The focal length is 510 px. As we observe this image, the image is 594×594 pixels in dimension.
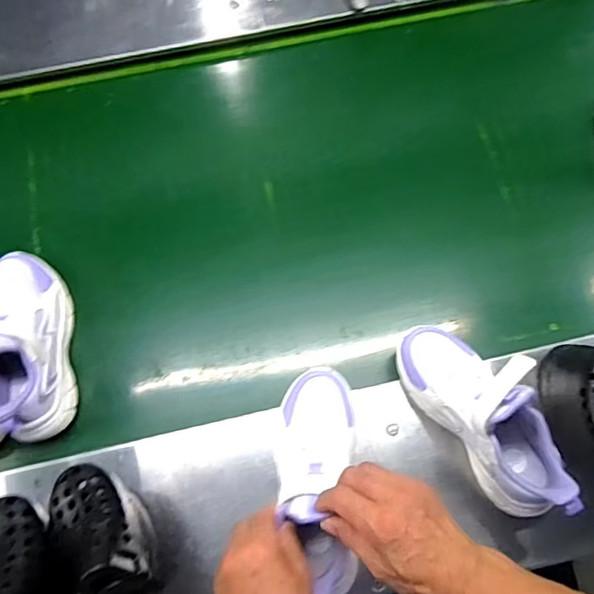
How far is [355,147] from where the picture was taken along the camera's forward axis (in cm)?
76.4

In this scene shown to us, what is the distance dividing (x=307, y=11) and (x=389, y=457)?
67.6 cm

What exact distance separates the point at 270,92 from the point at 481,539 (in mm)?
690

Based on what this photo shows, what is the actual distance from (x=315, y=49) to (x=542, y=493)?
674mm

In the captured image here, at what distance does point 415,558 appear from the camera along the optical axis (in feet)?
1.265

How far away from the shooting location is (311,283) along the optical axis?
715mm

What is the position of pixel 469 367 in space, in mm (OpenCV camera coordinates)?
(195, 80, 567)

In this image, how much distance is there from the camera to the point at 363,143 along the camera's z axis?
766 mm

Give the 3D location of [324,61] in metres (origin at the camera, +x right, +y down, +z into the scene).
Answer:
(0.042, -0.356, 0.779)

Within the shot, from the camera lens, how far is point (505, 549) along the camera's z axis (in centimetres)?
63.9

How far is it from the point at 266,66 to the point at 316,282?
13.25 inches

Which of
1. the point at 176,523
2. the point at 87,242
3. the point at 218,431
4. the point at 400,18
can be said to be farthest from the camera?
the point at 400,18

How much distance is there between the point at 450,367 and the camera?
1.847 feet

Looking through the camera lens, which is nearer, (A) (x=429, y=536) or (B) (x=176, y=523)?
(A) (x=429, y=536)

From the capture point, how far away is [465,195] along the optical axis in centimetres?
74.1

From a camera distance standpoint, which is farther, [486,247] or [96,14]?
[96,14]

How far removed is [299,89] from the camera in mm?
770

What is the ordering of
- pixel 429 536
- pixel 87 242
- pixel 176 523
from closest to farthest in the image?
pixel 429 536 < pixel 176 523 < pixel 87 242

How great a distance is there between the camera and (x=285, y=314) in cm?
69.3

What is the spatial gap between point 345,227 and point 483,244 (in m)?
0.198

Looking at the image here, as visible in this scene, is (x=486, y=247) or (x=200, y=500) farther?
(x=486, y=247)

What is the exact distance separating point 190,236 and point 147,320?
0.136m

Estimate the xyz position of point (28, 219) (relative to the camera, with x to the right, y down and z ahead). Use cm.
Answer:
(-38.0, -10.9, 72.9)
